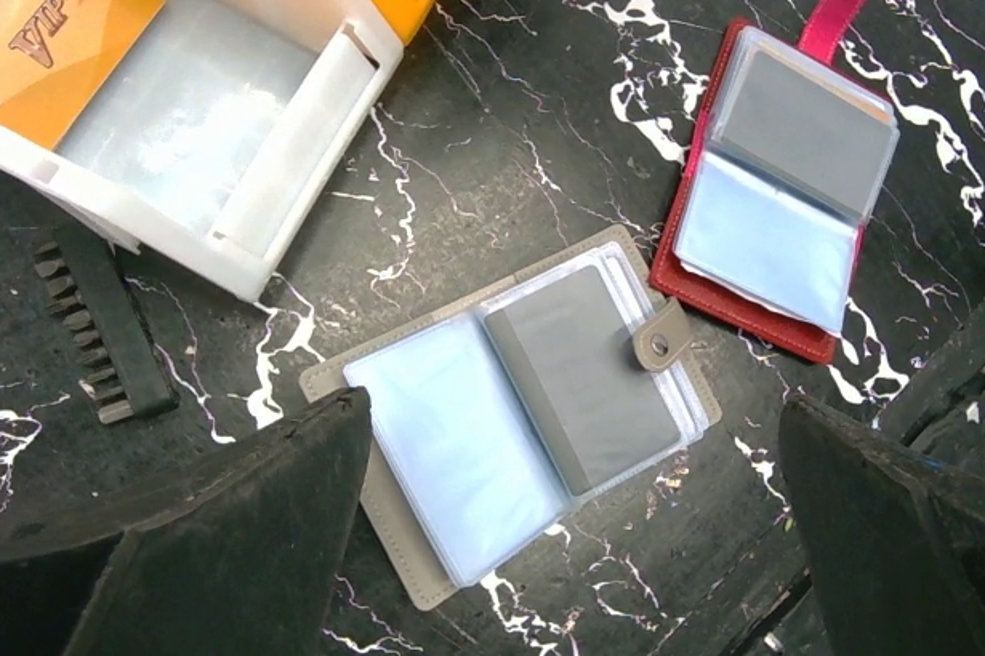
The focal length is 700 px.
* **the orange card from gripper fingertips:** 27.0cm
* **the grey card holder at (537,386) sideways distance from gripper:** left by 1.7cm
* **the grey card holder at (537,386) distance from viewpoint:** 29.1cm
